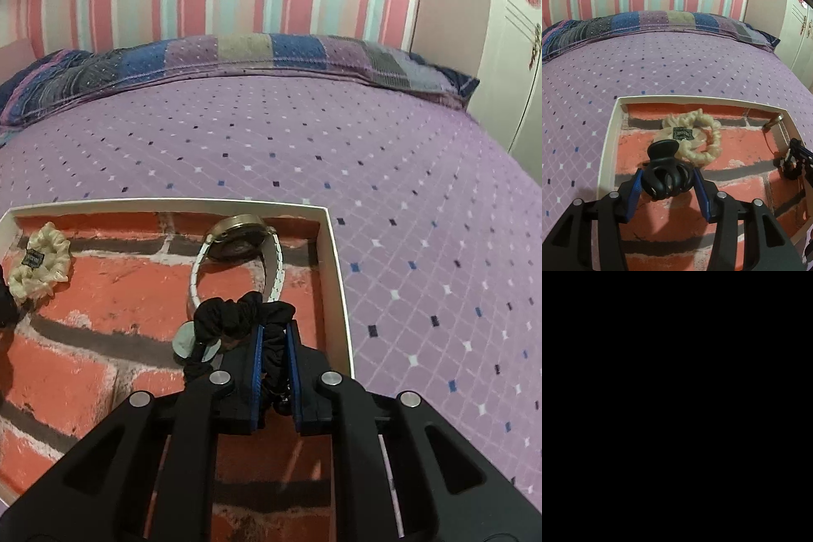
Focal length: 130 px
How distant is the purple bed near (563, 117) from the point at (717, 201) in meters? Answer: 0.277
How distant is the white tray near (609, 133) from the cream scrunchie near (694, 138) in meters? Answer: 0.099
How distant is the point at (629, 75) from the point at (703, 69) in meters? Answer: 0.178
